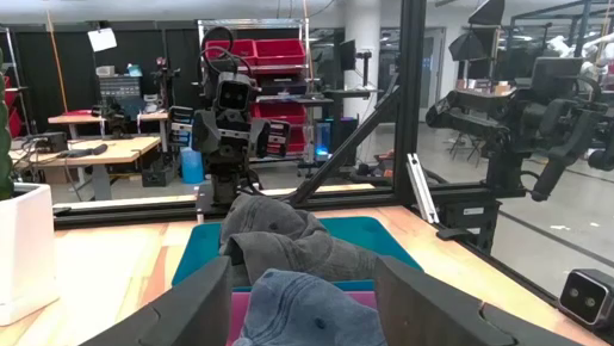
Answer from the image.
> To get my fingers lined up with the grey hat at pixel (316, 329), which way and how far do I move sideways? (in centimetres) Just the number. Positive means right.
+2.4
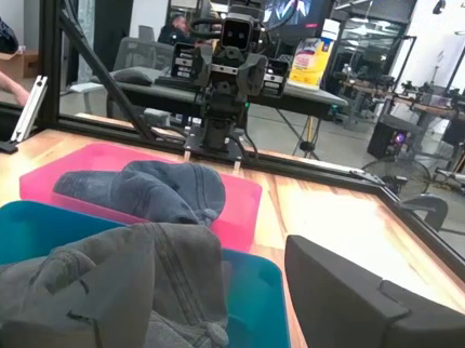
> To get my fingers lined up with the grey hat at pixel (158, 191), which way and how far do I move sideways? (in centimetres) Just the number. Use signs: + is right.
-4.5
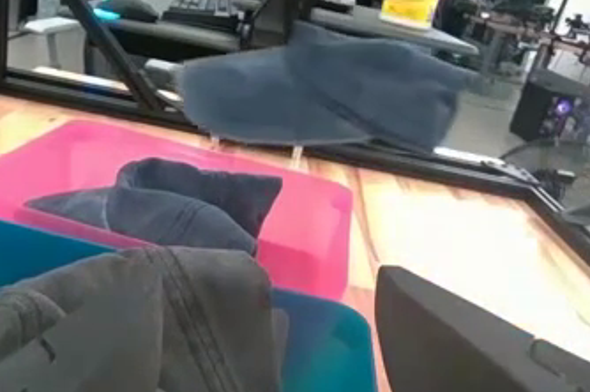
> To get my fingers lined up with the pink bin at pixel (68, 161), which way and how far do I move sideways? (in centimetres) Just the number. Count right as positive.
-14.2
